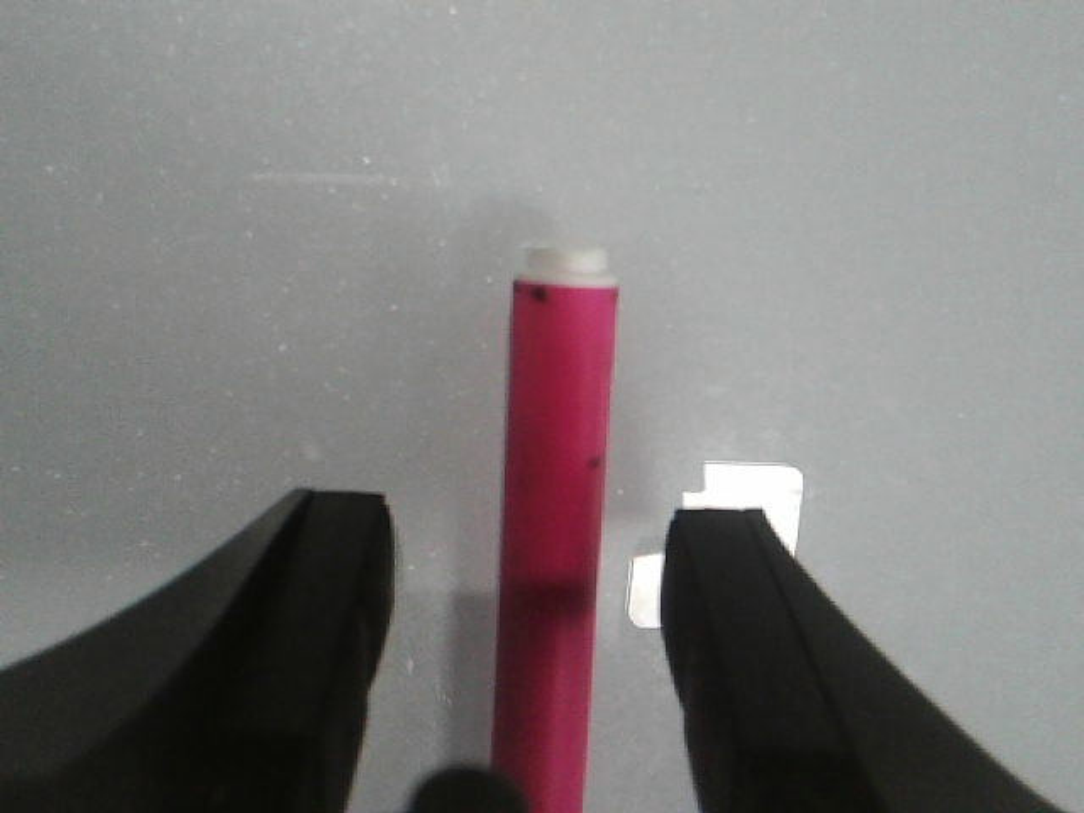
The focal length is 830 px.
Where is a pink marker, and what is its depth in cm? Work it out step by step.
Pixel: (566, 292)
Edges: (504, 526), (601, 533)
Size in the image = √((601 - 504)² + (533 - 526)²) = 97 px
Physical size ≈ 1.4 cm
Depth = focal length · physical size / size in the image = 830 · 1.4 / 97 = 12.0 cm
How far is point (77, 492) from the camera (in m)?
0.124
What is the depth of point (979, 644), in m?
0.156
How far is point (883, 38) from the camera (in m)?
0.135
